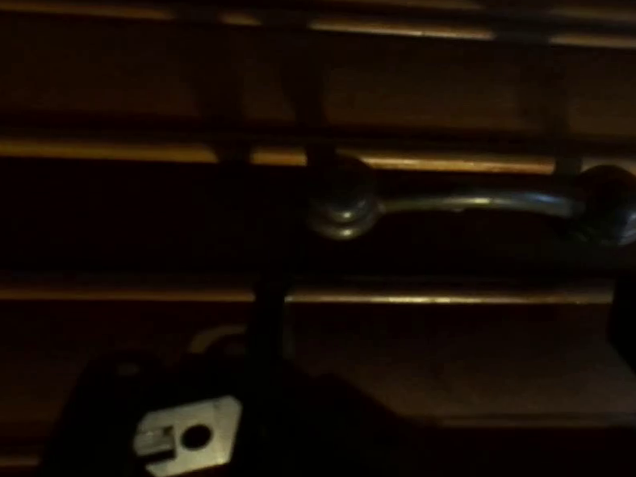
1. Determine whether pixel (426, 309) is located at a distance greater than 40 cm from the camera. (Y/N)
N.
